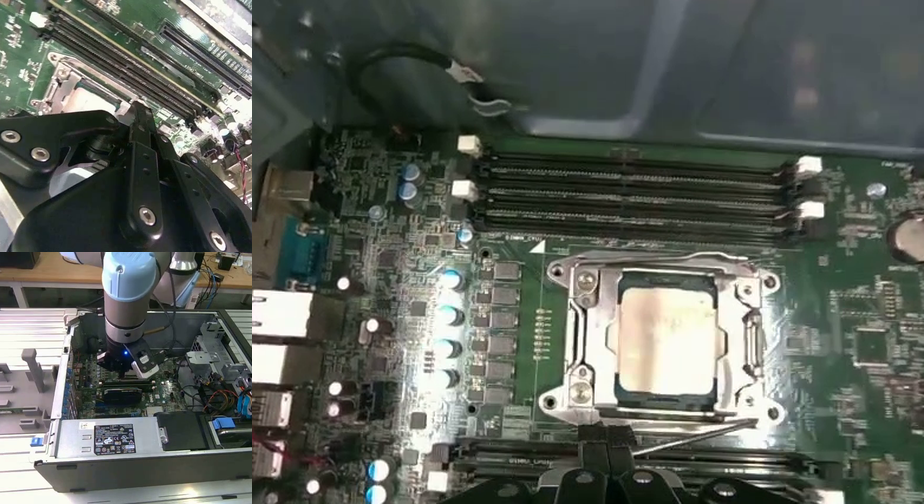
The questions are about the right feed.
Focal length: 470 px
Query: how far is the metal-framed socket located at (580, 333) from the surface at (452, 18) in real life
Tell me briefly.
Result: About 0.127 metres, straight-line.
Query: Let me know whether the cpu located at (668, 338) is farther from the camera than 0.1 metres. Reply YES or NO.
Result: YES.
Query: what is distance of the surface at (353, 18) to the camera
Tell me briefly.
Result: About 0.152 metres from the camera.
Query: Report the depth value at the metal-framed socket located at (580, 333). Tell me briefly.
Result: Around 0.197 metres.
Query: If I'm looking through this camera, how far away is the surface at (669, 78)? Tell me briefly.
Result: Around 0.177 metres.
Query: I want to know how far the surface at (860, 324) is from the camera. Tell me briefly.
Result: About 0.209 metres from the camera.
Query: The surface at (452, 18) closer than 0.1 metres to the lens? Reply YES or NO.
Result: NO.
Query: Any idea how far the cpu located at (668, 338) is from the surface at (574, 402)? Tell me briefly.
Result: Somewhere around 0.048 metres.
